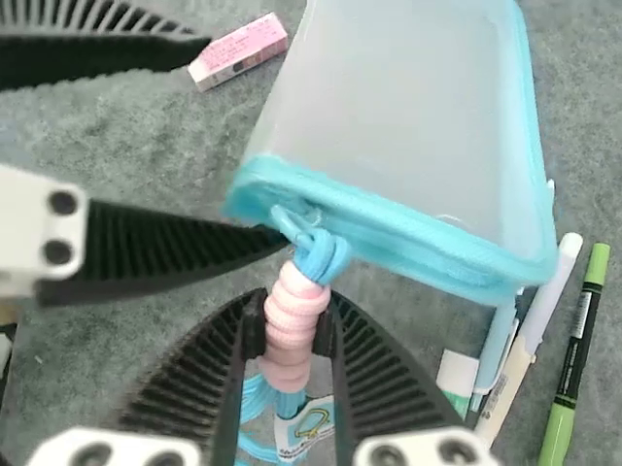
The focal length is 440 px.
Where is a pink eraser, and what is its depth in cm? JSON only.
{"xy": [239, 48], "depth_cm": 25.4}
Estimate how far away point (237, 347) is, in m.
0.108
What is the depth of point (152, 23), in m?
0.133
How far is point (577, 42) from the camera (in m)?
0.282
